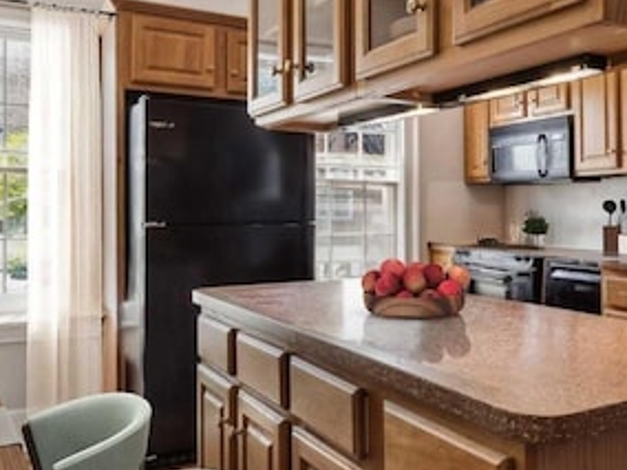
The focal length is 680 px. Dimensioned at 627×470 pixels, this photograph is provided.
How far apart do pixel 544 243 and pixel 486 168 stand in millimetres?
688

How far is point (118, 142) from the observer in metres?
3.85

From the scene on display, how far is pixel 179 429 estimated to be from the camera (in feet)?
12.0

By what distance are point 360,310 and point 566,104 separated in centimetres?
271

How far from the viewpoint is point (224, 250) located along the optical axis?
370cm

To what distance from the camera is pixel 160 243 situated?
3.57 metres

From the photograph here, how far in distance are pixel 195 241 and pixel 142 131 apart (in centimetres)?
62

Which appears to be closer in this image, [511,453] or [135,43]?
[511,453]

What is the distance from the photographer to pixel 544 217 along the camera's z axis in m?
4.81

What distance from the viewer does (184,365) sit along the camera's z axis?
12.0 ft

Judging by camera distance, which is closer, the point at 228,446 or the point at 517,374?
the point at 517,374

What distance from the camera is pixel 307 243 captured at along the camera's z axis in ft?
12.8

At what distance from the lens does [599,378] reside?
3.89ft

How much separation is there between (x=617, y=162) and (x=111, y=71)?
2898 mm

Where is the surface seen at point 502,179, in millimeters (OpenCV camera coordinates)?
(1346, -392, 4678)

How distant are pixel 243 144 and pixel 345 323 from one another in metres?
2.09

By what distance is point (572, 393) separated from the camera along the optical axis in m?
1.10

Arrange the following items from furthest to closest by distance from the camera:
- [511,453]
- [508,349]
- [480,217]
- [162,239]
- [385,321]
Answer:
[480,217] → [162,239] → [385,321] → [508,349] → [511,453]

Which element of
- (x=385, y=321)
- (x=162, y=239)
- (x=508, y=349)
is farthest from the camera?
(x=162, y=239)

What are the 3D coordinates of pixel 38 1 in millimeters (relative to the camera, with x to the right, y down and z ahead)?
(-1523, -1328, 4018)

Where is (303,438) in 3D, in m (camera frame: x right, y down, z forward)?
(-0.02, 0.51, 1.79)

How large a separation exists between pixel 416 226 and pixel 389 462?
3648 millimetres

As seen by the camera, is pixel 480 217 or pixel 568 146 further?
pixel 480 217
